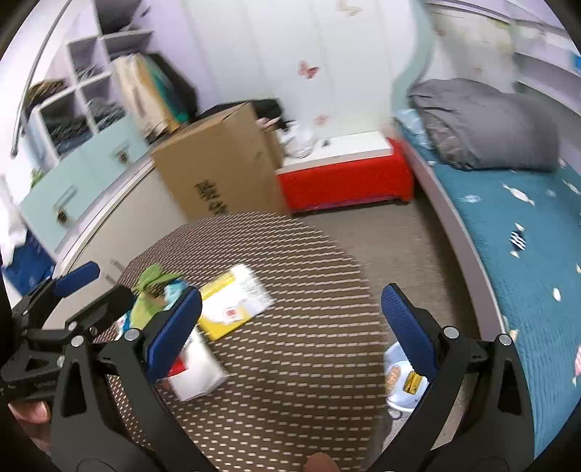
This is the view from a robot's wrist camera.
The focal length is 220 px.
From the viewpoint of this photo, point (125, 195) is 752mm away.
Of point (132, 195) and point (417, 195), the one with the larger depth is point (417, 195).
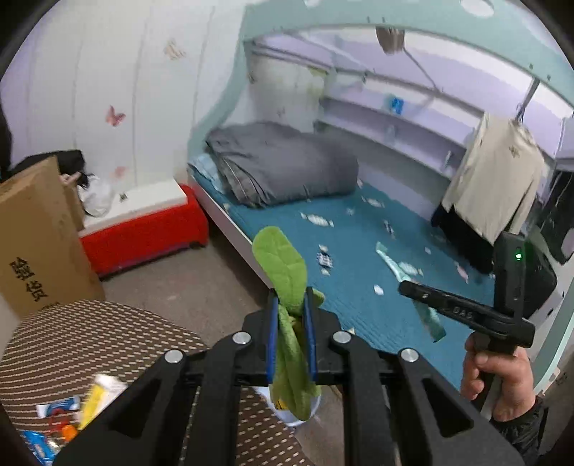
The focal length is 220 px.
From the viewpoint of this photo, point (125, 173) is 1064mm away.
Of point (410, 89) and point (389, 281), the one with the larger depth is point (410, 89).
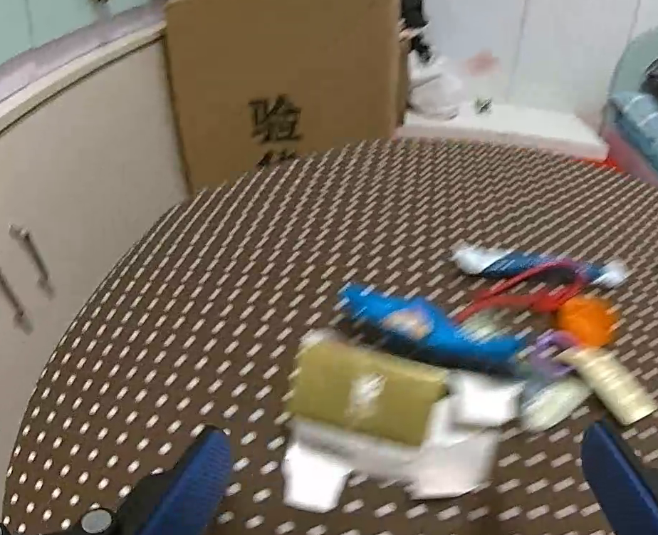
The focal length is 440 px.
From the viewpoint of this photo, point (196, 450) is 96mm away.
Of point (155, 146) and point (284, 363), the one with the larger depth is point (155, 146).
